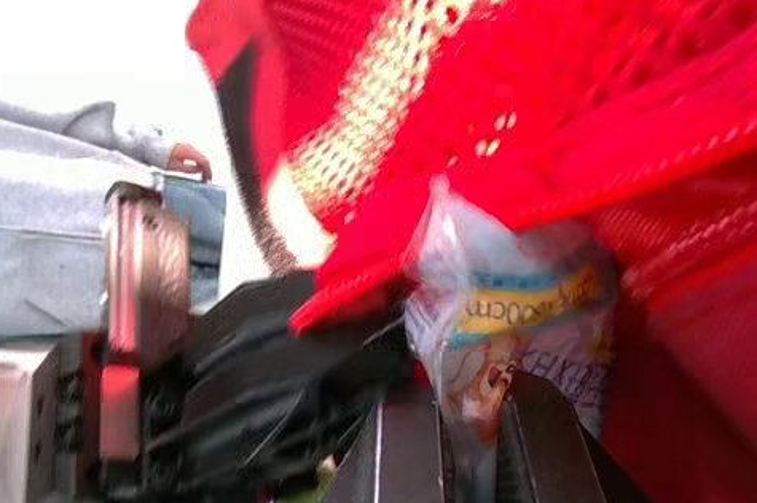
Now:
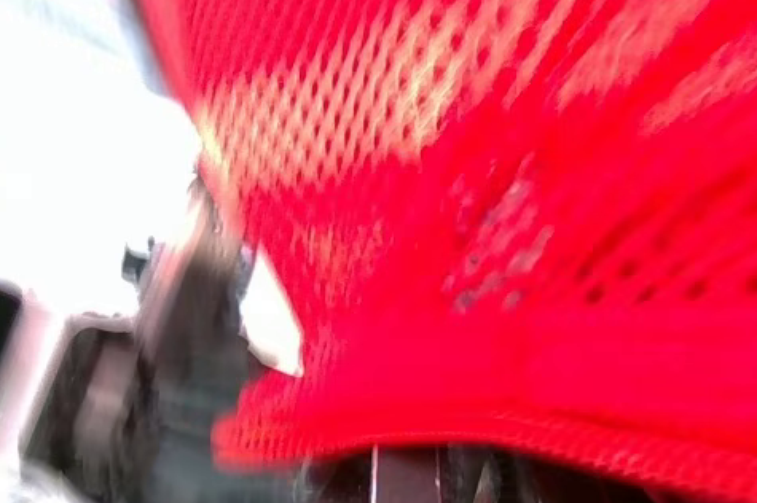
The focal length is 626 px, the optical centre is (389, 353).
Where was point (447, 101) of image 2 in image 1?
out of view
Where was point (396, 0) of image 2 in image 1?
out of view
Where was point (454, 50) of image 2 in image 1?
out of view
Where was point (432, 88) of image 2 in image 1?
out of view
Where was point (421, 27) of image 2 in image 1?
out of view
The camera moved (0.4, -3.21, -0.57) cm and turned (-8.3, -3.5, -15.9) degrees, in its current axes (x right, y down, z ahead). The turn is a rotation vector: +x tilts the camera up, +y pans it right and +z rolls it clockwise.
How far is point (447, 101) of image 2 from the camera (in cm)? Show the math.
Match in image 1: out of view, so can't triangulate
Depth ≈ 7.1 cm
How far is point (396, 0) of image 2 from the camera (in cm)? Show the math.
Match in image 1: out of view, so can't triangulate
Depth ≈ 7.5 cm
